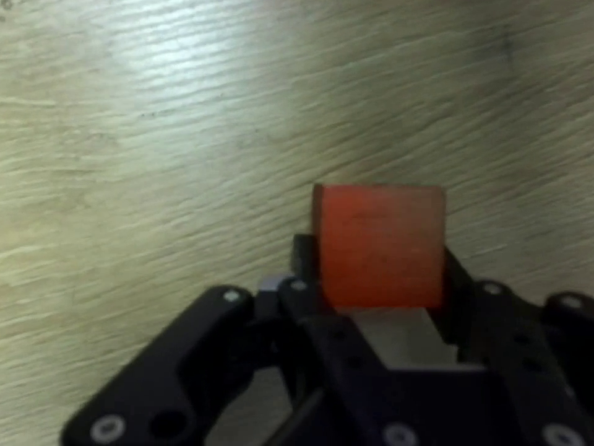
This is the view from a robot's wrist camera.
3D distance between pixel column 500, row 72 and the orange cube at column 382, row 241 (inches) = 3.8
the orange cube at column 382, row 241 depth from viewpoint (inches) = 5.8
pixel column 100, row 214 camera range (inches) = 6.5
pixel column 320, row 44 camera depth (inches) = 6.9
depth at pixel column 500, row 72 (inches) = 7.5
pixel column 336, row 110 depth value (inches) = 7.0
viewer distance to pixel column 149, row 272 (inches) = 6.7
